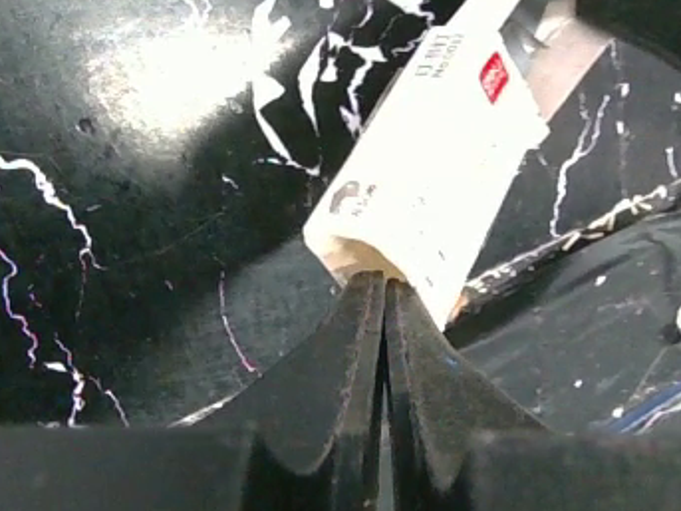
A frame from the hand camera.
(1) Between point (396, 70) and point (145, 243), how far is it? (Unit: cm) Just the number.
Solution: 7
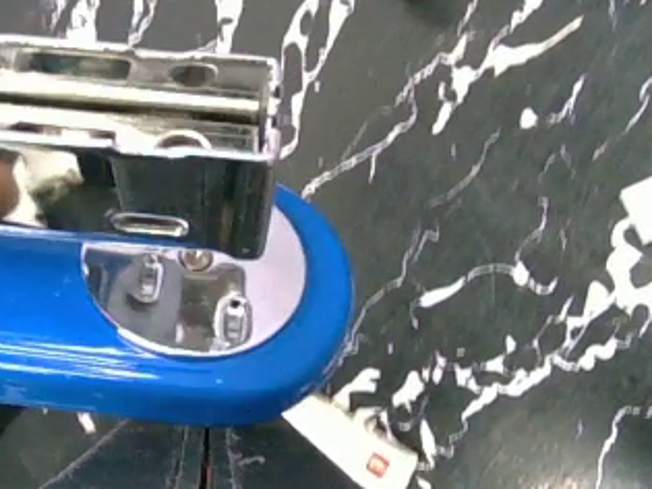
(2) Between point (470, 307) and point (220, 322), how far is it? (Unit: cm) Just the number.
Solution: 23
